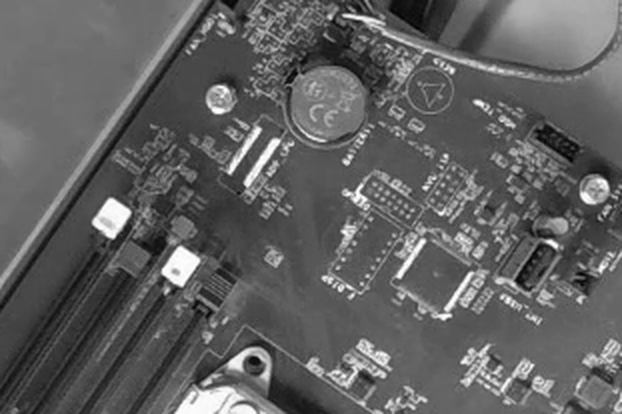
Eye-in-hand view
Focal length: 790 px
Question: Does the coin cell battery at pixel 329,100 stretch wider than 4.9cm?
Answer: No.

